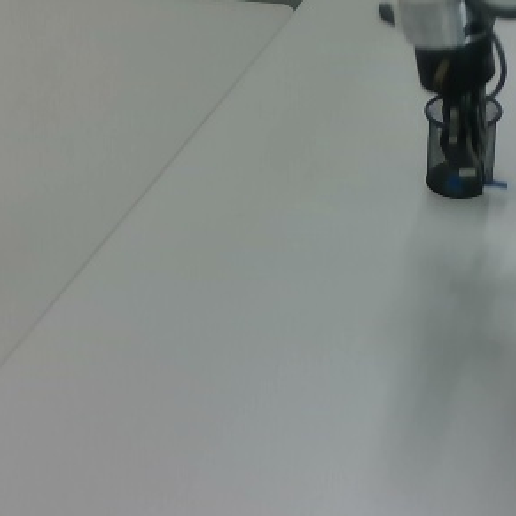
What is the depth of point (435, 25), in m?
1.004
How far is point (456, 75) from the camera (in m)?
1.036
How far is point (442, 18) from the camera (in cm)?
99.8
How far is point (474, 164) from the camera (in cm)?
108.3
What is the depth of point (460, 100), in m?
1.050
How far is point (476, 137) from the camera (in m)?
1.088
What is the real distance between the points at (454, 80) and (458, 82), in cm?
0.4
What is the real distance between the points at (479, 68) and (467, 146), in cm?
7.5
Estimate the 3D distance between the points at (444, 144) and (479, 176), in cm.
8.6
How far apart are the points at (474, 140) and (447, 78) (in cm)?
8.2
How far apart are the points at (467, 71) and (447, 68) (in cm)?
1.9
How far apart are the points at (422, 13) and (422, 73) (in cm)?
7.4
